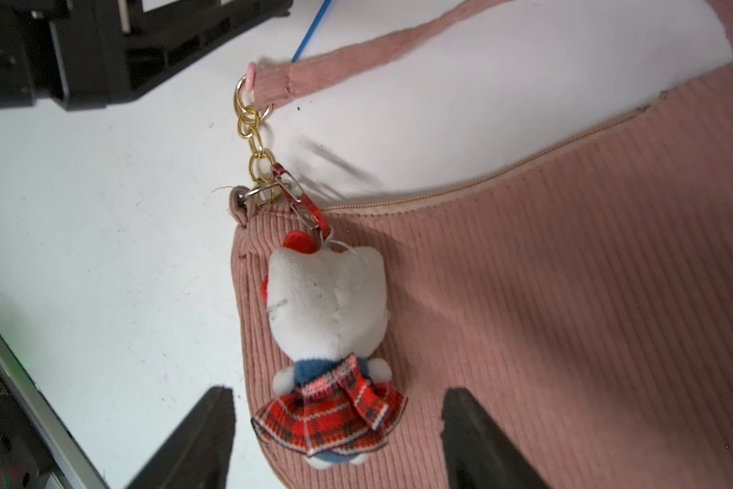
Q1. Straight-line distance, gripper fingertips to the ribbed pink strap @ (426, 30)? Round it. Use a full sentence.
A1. From the end effector fingertips to the ribbed pink strap @ (426, 30) it is 18 centimeters.

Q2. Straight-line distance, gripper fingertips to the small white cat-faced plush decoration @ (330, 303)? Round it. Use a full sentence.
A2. From the end effector fingertips to the small white cat-faced plush decoration @ (330, 303) it is 6 centimeters.

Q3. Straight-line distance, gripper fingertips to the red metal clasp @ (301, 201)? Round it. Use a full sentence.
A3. From the end effector fingertips to the red metal clasp @ (301, 201) it is 12 centimeters.

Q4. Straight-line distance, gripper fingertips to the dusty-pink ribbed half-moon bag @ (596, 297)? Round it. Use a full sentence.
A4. From the end effector fingertips to the dusty-pink ribbed half-moon bag @ (596, 297) it is 12 centimeters.

